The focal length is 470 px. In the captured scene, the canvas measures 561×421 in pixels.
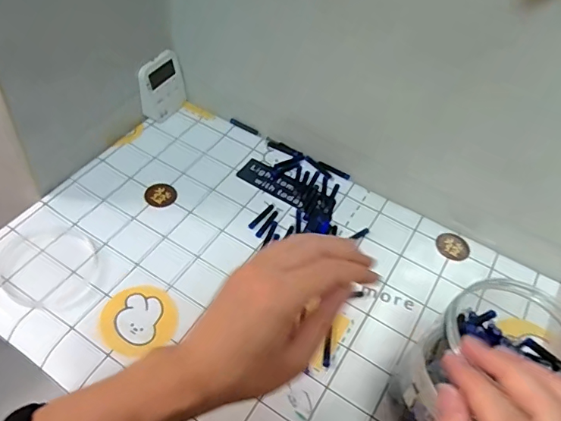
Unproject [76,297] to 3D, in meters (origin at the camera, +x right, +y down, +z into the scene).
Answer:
(-0.214, 0.091, 0.469)

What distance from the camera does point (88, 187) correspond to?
574 mm

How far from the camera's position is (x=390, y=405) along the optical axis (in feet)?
1.470

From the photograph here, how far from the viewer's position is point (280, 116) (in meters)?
0.693

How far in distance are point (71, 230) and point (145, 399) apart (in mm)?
300

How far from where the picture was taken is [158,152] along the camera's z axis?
2.081 ft

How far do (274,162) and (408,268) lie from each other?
229mm

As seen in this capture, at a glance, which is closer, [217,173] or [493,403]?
[493,403]

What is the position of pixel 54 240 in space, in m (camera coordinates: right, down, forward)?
(-0.258, 0.034, 0.512)

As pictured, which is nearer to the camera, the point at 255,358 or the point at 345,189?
the point at 255,358

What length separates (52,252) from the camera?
1.643 ft

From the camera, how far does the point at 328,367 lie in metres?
0.466

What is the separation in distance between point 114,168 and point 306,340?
39.8cm

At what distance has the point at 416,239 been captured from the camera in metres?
0.597

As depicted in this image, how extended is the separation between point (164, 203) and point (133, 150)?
0.105 m

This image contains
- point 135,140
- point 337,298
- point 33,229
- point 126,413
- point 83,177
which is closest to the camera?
point 126,413

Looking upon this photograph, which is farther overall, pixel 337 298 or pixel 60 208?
pixel 60 208

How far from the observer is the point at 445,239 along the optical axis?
1.979 feet

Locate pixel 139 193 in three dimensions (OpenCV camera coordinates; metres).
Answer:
(-0.179, -0.021, 0.579)

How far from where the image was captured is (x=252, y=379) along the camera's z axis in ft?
0.992

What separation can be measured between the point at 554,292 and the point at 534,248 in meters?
0.055

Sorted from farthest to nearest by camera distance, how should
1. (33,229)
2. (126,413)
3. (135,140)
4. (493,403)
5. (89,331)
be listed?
(135,140) → (33,229) → (89,331) → (126,413) → (493,403)

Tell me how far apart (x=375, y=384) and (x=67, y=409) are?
292mm
